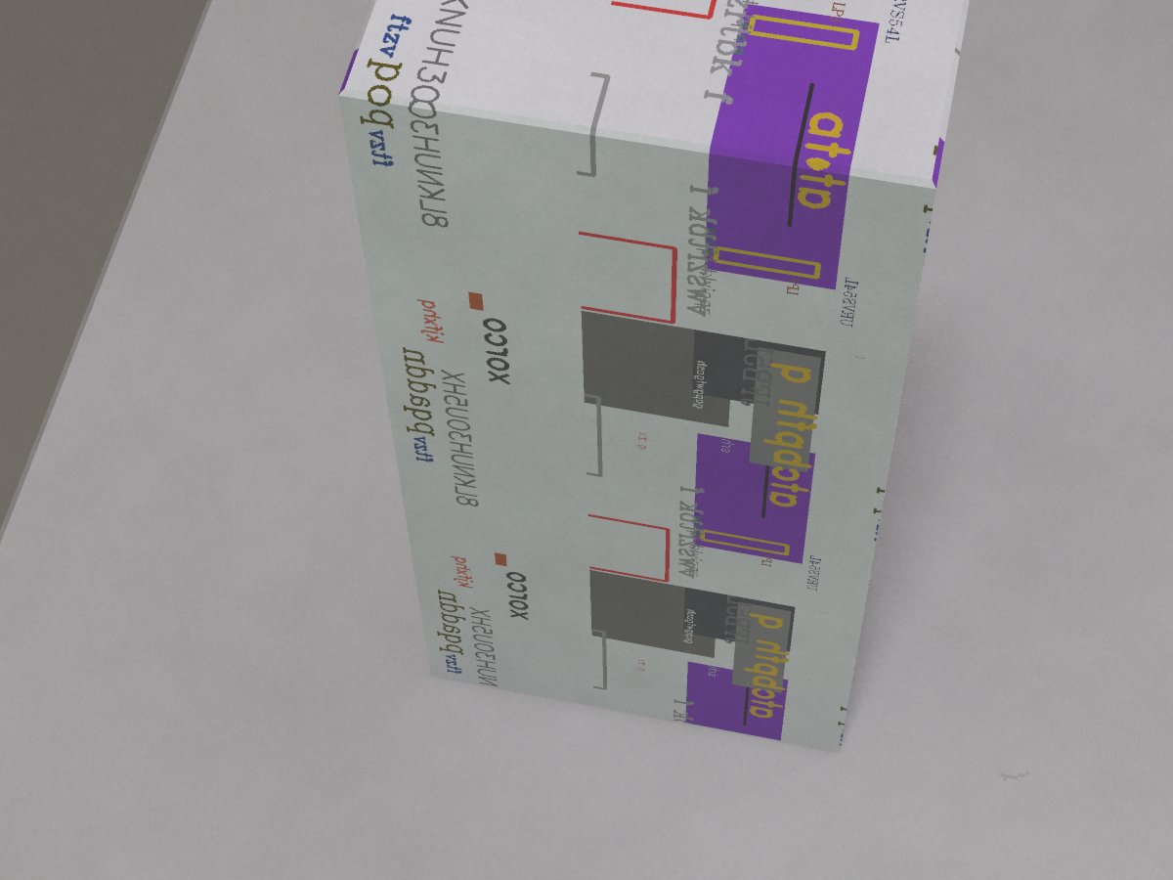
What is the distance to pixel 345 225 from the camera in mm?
534

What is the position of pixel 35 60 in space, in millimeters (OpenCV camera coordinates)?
(-422, -291, 1790)

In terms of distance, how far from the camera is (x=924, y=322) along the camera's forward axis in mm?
517

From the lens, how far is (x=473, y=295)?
35.7 centimetres

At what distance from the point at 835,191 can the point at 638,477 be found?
8.7 cm

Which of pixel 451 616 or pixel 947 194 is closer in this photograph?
pixel 451 616

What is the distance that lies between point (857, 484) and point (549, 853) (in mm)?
114

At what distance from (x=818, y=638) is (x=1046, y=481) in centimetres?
9.3

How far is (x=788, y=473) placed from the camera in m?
0.38

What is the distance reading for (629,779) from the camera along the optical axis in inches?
18.04

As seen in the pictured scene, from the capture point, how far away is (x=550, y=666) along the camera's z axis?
45.6cm

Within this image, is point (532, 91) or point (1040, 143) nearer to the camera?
point (532, 91)

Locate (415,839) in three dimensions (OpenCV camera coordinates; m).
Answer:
(-0.033, 0.077, 0.452)

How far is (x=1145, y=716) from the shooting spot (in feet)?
1.52

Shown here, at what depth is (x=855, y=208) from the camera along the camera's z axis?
320mm

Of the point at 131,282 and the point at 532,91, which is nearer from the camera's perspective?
the point at 532,91

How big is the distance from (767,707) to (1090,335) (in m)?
0.12
